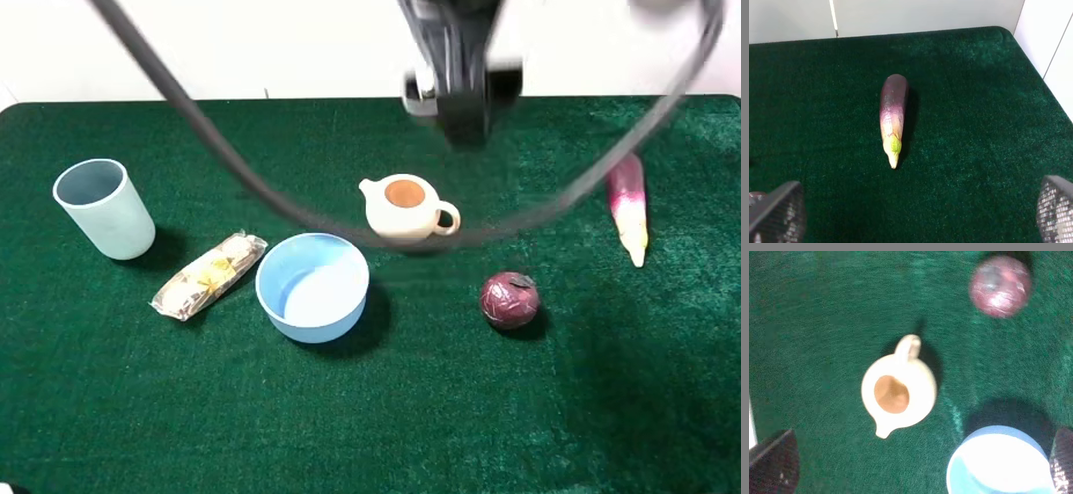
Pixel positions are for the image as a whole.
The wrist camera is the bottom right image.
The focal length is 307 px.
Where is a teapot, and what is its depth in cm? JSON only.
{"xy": [898, 393], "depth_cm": 36.2}
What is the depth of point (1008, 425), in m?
0.372
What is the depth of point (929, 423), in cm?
40.4
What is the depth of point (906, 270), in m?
0.377
